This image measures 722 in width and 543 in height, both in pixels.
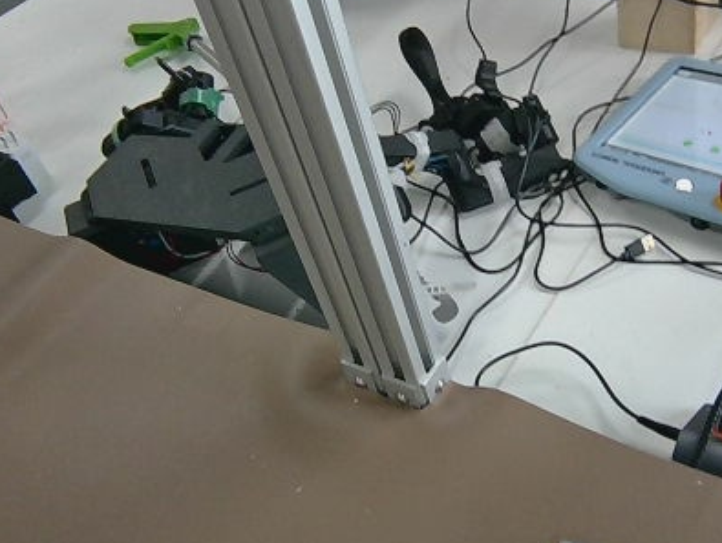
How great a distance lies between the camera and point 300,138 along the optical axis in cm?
41.8

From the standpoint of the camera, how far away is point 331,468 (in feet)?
1.76

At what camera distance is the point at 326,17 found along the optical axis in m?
0.37

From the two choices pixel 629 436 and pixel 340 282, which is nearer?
pixel 340 282

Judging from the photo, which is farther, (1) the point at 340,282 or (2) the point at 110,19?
(2) the point at 110,19

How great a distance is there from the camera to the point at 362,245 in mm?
455

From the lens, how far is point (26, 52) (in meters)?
1.38

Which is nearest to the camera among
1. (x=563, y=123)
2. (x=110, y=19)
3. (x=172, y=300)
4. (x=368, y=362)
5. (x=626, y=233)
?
(x=368, y=362)

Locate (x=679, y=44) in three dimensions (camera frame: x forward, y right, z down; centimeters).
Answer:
(93.1, 36.2, -25.9)

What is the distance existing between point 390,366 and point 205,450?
140 mm

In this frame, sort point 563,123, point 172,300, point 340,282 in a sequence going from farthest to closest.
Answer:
point 563,123, point 172,300, point 340,282

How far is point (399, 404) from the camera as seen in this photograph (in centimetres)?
55.4

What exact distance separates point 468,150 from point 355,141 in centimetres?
44.1

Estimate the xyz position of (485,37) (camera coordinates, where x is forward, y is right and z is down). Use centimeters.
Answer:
(107.3, 15.9, -30.1)

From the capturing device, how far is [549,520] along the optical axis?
1.543 feet

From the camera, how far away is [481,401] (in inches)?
21.13

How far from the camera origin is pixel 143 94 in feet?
3.88

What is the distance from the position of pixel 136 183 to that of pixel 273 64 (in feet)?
1.43

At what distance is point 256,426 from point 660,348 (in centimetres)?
32.0

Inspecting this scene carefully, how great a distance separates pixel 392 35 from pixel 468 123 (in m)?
0.33

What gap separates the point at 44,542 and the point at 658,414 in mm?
427

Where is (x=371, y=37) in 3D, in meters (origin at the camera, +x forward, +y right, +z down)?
(1.144, 0.015, -0.317)

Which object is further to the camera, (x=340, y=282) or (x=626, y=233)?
(x=626, y=233)
